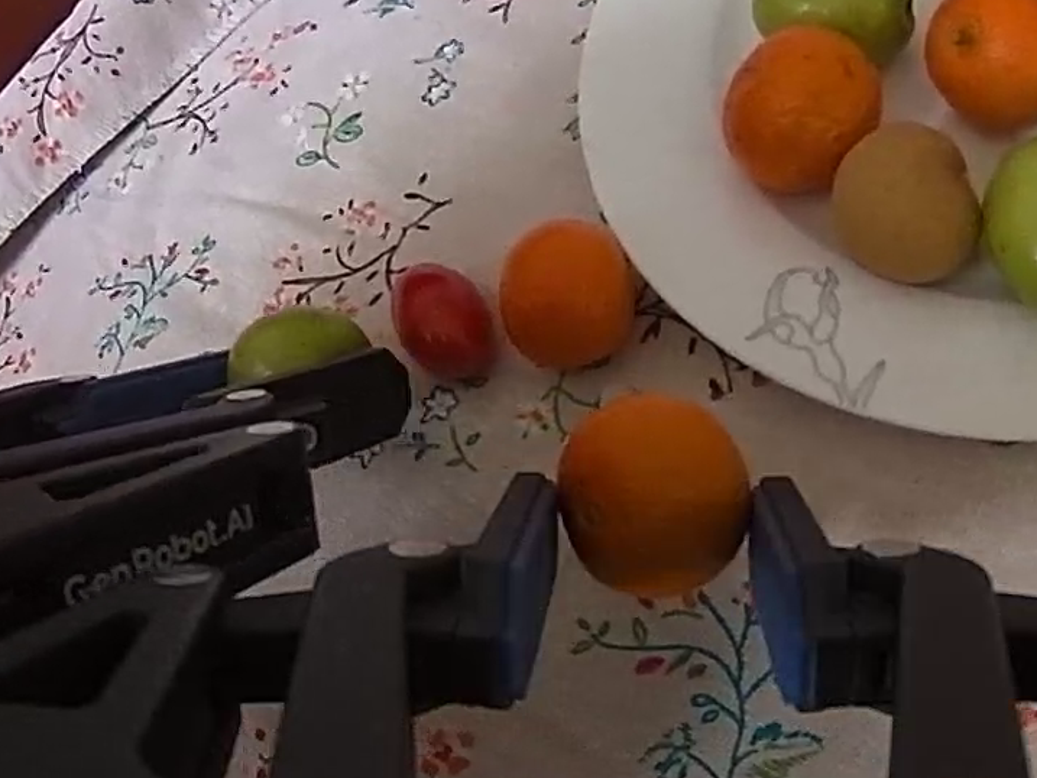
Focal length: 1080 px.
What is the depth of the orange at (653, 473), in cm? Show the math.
Real size ~ 2.7 cm
Endpoints: (653, 394), (653, 596)
Size in pixels = 596 - 394 = 202 px
Distance = focal length * real size / size in pixels = 1080 * 2.7 / 202 = 14.4 cm
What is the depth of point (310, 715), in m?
0.067
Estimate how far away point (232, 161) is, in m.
0.313
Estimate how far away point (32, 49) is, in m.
0.359
